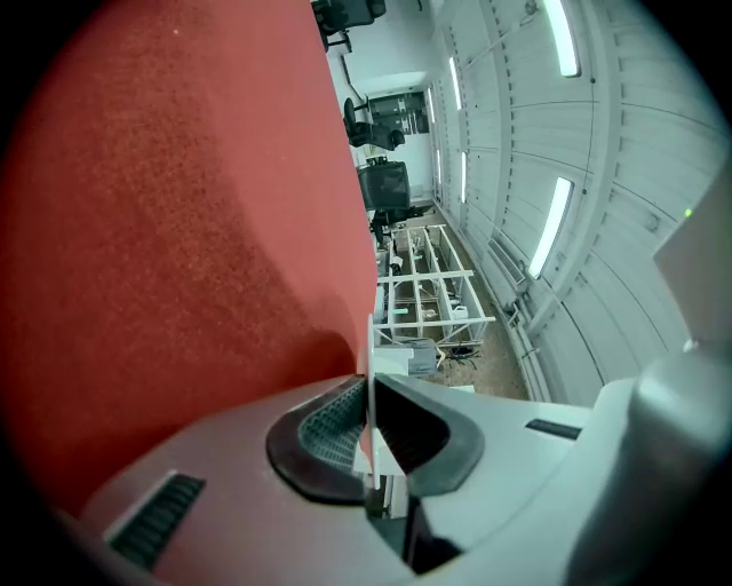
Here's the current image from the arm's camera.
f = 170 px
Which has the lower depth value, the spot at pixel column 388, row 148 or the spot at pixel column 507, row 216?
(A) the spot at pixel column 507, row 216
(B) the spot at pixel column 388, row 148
B
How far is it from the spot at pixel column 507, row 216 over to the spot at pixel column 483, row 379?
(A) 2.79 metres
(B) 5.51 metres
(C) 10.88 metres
A
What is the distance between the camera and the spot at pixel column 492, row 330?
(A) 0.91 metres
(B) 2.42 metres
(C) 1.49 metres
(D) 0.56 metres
B
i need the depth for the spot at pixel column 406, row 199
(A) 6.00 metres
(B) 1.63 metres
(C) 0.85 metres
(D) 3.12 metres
B
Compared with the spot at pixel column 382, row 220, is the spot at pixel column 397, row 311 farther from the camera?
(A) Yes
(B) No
B
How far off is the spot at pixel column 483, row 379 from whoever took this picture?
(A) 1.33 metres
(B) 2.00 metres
B
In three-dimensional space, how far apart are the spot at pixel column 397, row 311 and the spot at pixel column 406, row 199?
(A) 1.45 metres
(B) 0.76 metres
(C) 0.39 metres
A
